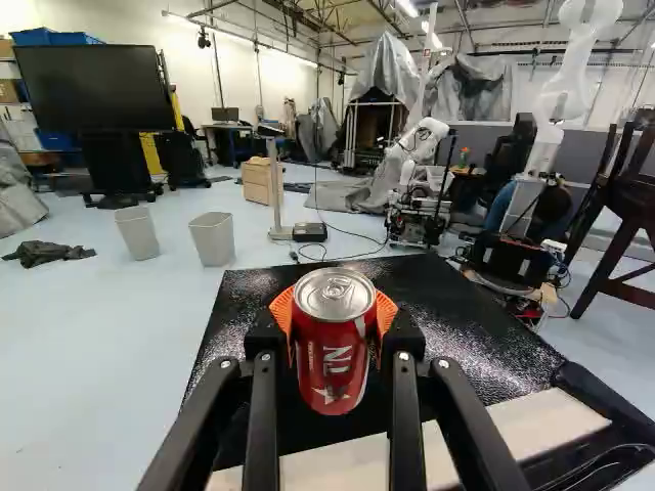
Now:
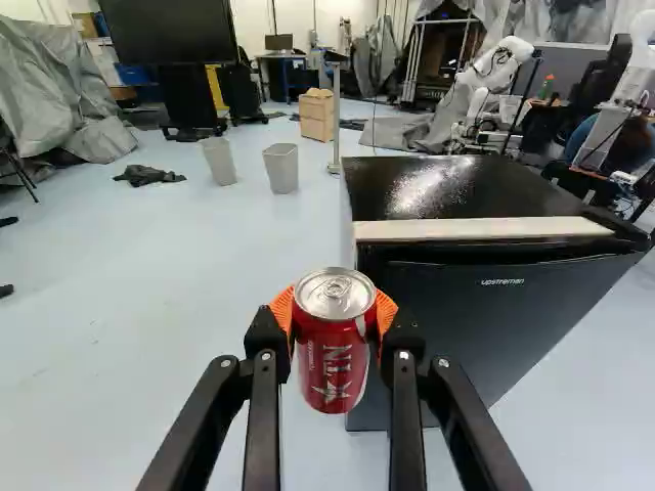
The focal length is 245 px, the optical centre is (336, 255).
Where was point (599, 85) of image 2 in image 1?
[510, 156]
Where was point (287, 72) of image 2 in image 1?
[234, 140]
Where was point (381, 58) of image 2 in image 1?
[323, 131]
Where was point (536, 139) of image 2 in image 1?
[463, 202]
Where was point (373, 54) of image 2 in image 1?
[315, 127]
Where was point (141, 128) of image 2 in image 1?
[61, 194]
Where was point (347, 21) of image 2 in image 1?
[291, 100]
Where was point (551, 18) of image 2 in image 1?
[460, 102]
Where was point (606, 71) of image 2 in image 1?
[514, 144]
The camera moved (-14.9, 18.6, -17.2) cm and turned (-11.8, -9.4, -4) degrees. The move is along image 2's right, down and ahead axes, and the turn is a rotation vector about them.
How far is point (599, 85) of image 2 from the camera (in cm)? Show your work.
Match in image 1: (510, 156)
Lens distortion: too large to triangulate
Estimated depth ≈ 179.7 cm
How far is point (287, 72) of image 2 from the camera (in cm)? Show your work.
Match in image 1: (234, 140)
Lens distortion: small
With the camera's turn undone = (234, 140) rotated by (11.8, 9.4, 4) degrees = (279, 73)
Disparity in x = 279 - 287 = -8 px, too small to triangulate
Estimated depth ≈ 592.4 cm
